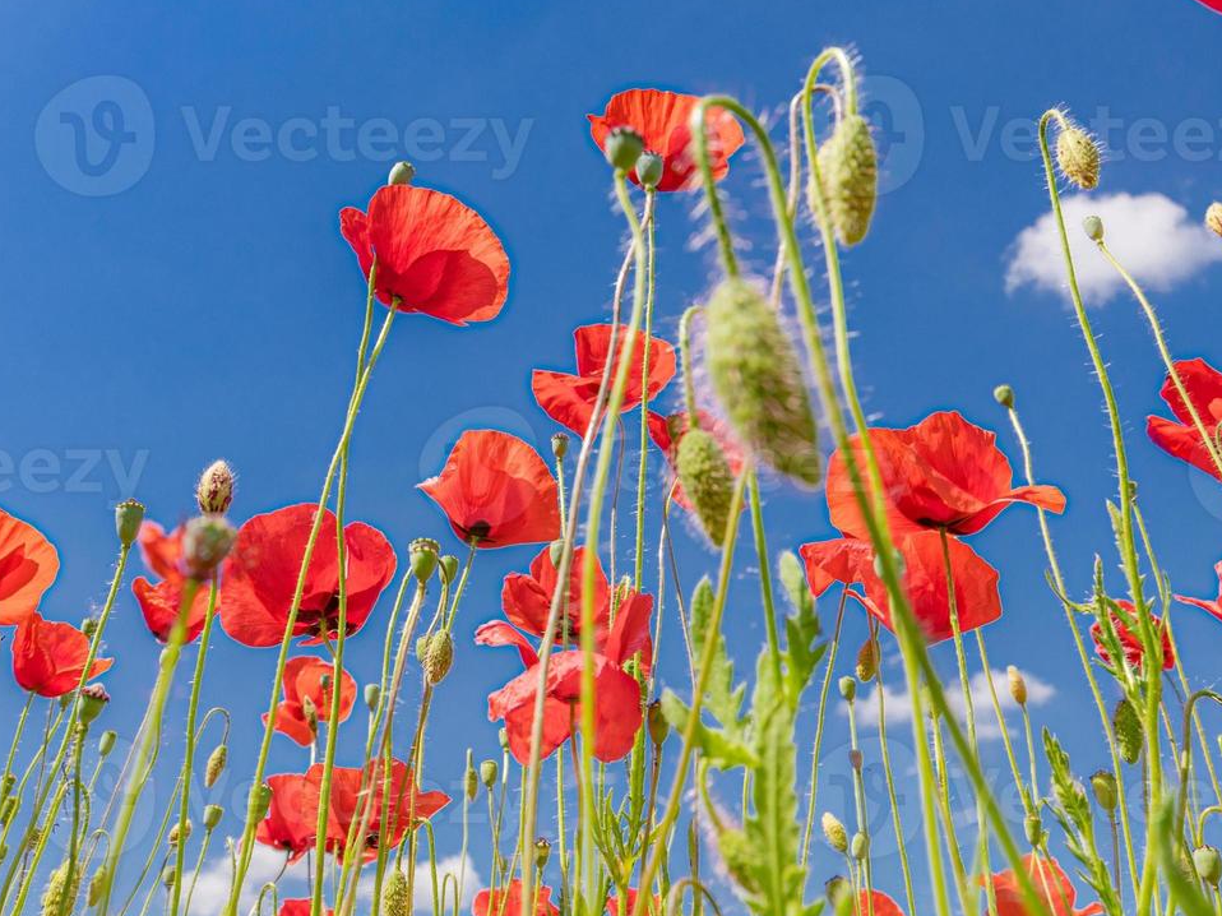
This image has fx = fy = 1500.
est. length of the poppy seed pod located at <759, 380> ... 2.3 cm
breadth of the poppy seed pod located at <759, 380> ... 0.9 cm
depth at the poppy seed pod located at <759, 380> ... 15.9 cm
